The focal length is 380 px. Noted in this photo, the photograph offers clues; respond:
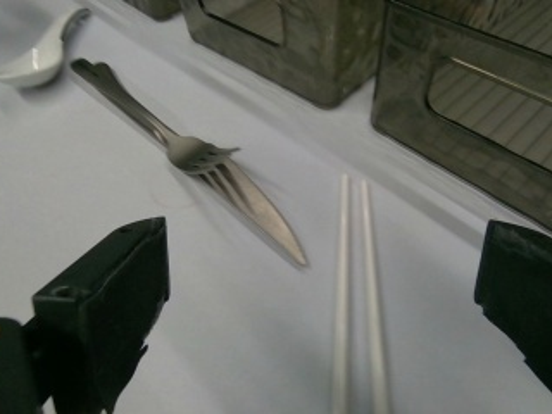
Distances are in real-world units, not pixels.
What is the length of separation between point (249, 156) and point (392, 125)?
0.08m

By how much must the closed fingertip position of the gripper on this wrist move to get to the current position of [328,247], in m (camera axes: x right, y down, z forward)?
(0.014, 0.013, 0.068)

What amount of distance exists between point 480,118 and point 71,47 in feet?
1.05

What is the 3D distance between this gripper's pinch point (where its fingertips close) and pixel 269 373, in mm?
71

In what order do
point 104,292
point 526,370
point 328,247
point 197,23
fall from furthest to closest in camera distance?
1. point 197,23
2. point 328,247
3. point 526,370
4. point 104,292

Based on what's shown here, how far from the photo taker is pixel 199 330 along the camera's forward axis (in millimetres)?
162

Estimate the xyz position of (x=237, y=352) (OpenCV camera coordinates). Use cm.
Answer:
(-1.6, 6.0, 15.5)

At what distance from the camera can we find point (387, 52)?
182 millimetres

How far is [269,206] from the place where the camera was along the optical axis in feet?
0.64

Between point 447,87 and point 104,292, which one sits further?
point 447,87

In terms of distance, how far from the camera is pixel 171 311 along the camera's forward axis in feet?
0.55

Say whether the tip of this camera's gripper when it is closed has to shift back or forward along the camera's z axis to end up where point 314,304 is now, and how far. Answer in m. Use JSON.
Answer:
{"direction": "forward", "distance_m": 0.051}

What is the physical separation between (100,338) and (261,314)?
0.10 m

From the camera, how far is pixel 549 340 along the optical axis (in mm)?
72

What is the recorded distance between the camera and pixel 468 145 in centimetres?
17.7

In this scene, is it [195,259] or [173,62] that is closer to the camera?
[195,259]

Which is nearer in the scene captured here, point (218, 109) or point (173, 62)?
point (218, 109)

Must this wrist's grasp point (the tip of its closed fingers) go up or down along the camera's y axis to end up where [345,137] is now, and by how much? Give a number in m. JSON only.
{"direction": "up", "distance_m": 0.048}

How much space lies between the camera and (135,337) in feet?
0.25

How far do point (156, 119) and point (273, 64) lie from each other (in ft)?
0.28

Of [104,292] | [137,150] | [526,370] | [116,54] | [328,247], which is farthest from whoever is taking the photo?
[116,54]

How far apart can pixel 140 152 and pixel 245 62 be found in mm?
100

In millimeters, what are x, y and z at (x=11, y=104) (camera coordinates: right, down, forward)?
(-193, -75, 276)

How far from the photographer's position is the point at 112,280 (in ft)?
0.22

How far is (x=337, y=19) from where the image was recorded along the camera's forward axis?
0.19 m

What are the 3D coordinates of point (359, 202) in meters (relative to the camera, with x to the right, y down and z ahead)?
(0.043, -0.002, 0.193)

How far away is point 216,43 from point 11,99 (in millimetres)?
157
